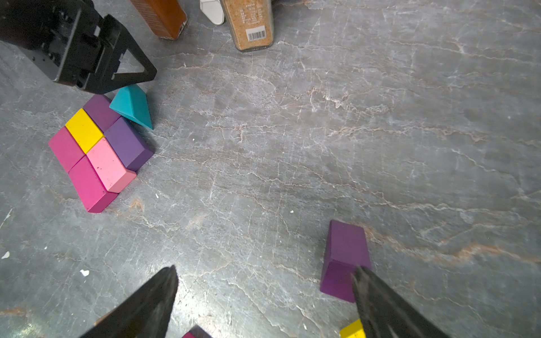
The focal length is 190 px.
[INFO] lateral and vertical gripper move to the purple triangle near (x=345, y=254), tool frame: right: 6 centimetres, then down: 3 centimetres
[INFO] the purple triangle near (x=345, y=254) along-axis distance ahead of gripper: 4 centimetres
